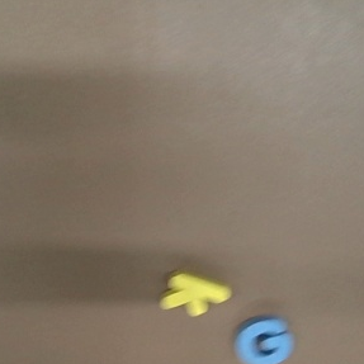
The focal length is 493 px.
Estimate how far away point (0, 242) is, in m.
0.278
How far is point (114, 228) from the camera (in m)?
0.275
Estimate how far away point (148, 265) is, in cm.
28.2
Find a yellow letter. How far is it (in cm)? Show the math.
Location: (192, 293)
Edges: (168, 288), (222, 302)
Size in the image = √((222 - 168)² + (302 - 288)²) = 56 px
Actual size ≈ 3.2 cm
Depth = focal length · actual size / size in the image = 493 · 3.2 / 56 = 28.2 cm
